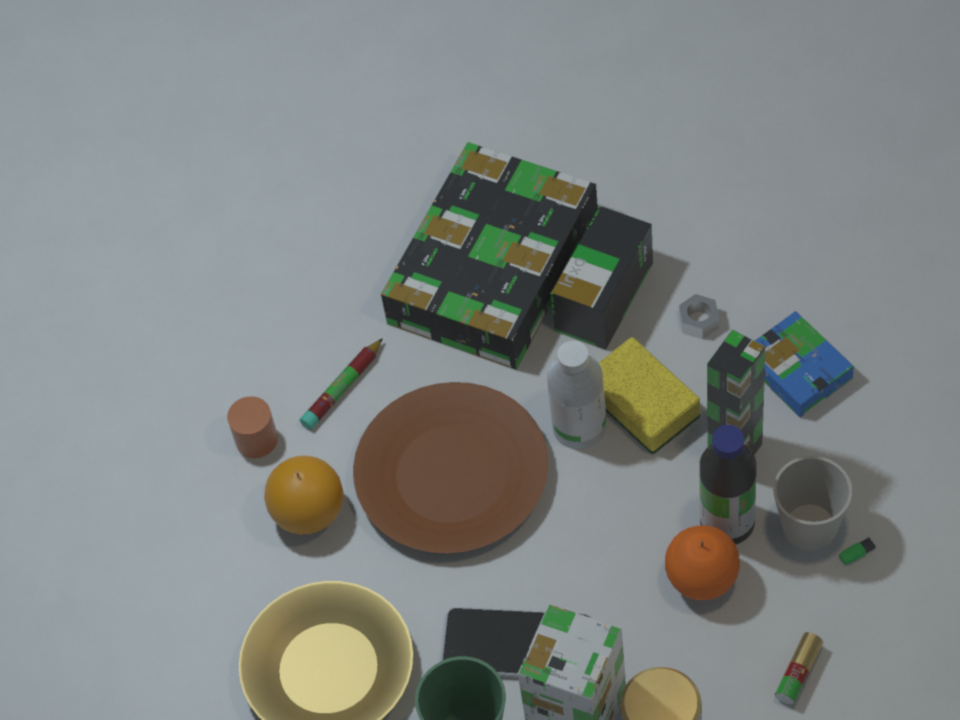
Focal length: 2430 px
Operator: What's the biggest dimension of the sponge at (646, 396) (m)?
Robot: 0.11 meters
Operator: How far should the jaws open to grab the sponge at (646, 396) (m)?
Robot: 0.08 meters
Operator: How wide do my fingers need to spread to hold the box at (802, 364) (m)?
Robot: 0.09 meters
